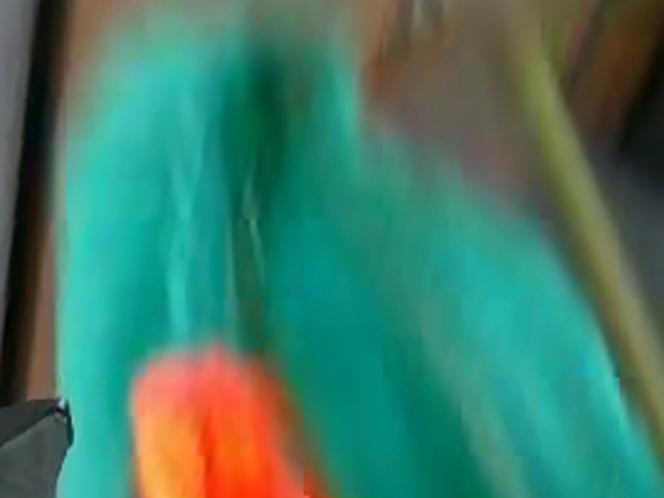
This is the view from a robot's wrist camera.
The point at (x=280, y=378) lies at roughly 7.2 in from the camera.
Looking through the camera, the point at (x=235, y=319) is about 7.4 in away.
The point at (x=48, y=410) sits 4.0 in from the camera.
The distance between the lens and the point at (x=238, y=176) is 7.8 in.
Measured from the camera, the point at (x=304, y=316) is 7.5 in away.
The distance from the camera to the point at (x=253, y=316) is 7.5 in.
